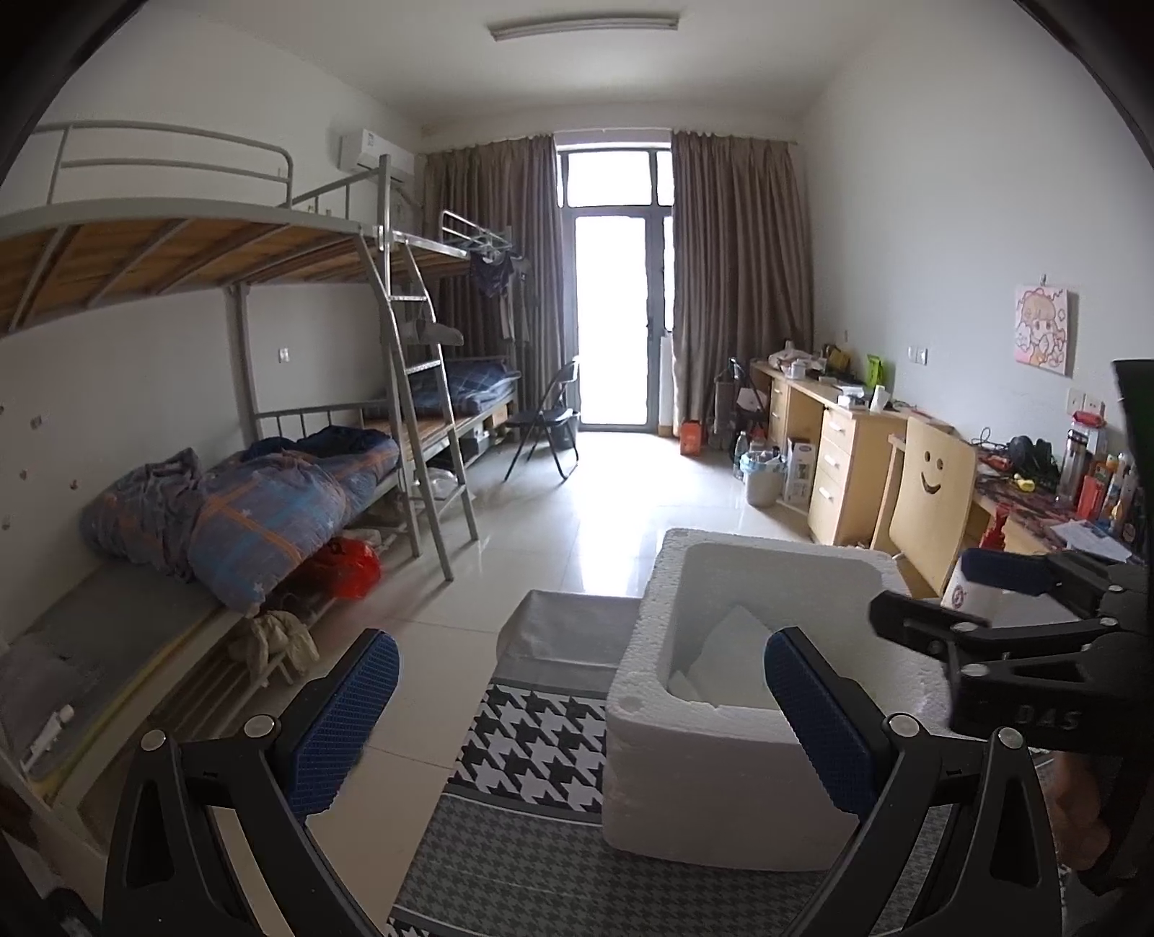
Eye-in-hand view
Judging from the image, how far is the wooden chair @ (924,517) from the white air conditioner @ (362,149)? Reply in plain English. Approximately 363.7 centimetres.
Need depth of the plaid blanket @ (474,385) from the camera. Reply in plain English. Its depth is about 306.9 centimetres.
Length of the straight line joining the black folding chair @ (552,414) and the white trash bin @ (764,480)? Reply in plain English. approx 143.1 centimetres
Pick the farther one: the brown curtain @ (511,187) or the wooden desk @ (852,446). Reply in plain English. The brown curtain is farther.
